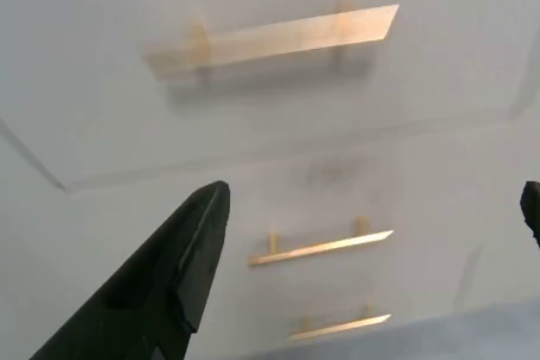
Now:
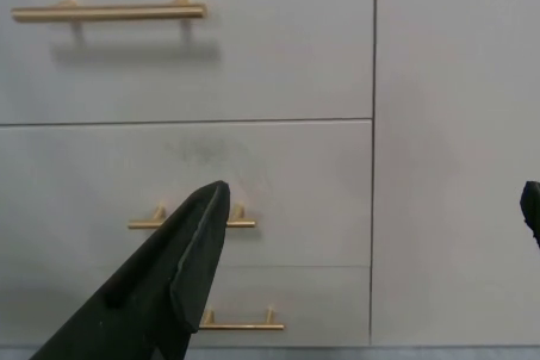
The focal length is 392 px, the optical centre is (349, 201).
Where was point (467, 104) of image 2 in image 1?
out of view
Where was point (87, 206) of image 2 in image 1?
hidden
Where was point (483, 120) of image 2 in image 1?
out of view
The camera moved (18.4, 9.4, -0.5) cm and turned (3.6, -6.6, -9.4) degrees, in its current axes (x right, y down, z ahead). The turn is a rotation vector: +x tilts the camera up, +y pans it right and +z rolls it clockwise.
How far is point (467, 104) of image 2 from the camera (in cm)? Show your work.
Same point in image 1: out of view, so can't triangulate
Depth by eye ≈ 35.1 cm
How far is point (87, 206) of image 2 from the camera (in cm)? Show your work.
Same point in image 1: hidden, so can't triangulate
Depth by eye ≈ 44.4 cm
